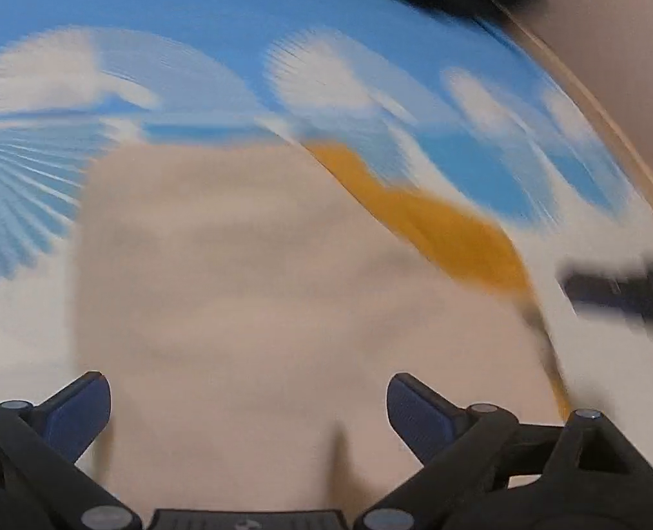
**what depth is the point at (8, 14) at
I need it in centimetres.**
32.7 cm

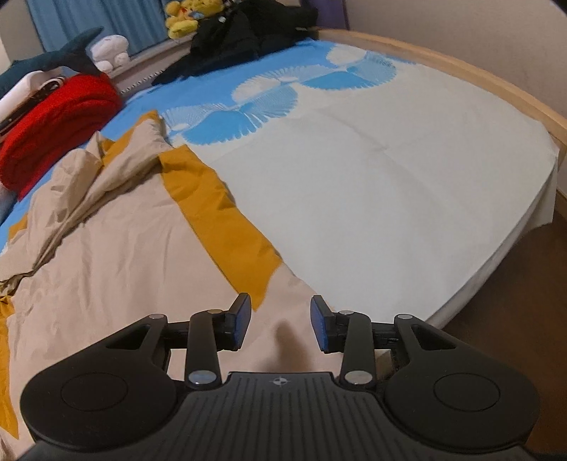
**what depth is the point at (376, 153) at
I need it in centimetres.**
34.0 cm

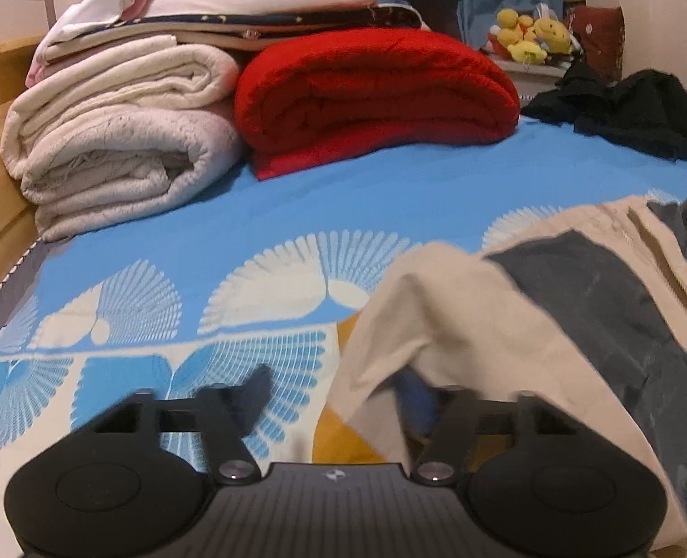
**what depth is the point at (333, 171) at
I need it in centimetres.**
49.9 cm

